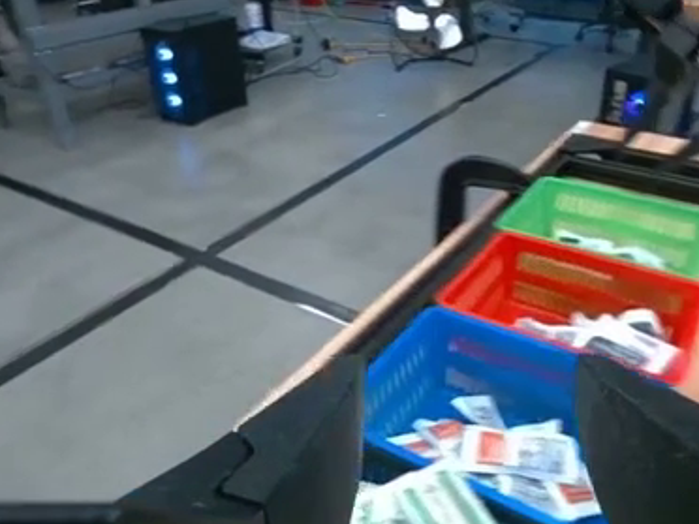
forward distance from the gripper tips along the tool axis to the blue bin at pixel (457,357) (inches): 10
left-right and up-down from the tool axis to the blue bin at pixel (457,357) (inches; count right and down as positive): 1, 5
